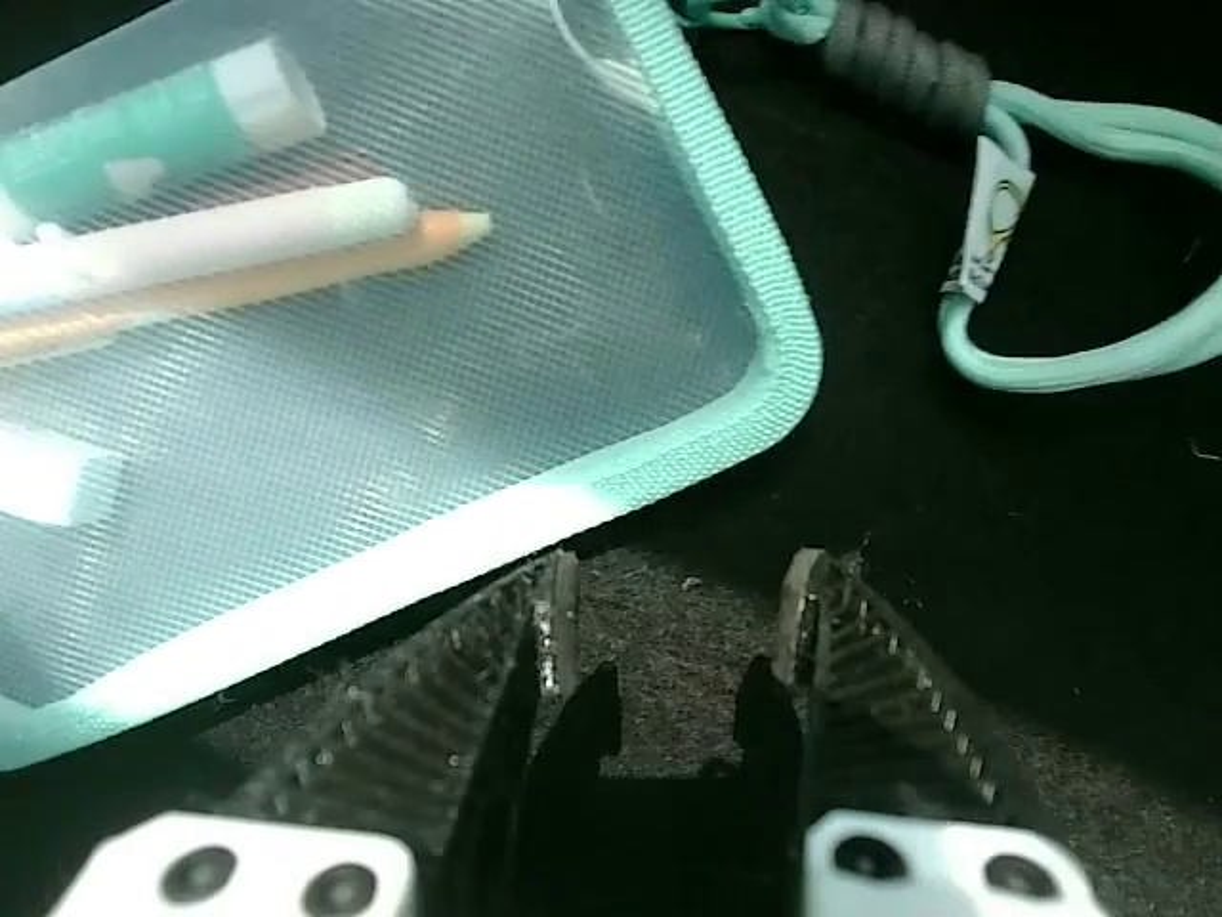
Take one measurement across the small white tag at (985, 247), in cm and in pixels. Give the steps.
Physical size ≈ 2.9 cm
Opposite edges: (973, 299), (1006, 158)
Apparent size = sqrt((1006 - 973)^2 + (299 - 158)^2) = 145 px
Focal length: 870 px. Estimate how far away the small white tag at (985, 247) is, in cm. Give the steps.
Depth = focal length * physical size / apparent size = 870 * 2.9 / 145 = 17.4 cm
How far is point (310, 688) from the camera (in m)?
0.196
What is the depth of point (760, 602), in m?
0.190
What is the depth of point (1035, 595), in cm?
18.7
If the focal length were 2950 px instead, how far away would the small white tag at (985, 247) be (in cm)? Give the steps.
Depth = focal length * physical size / apparent size = 2950 * 2.9 / 145 = 59.0 cm
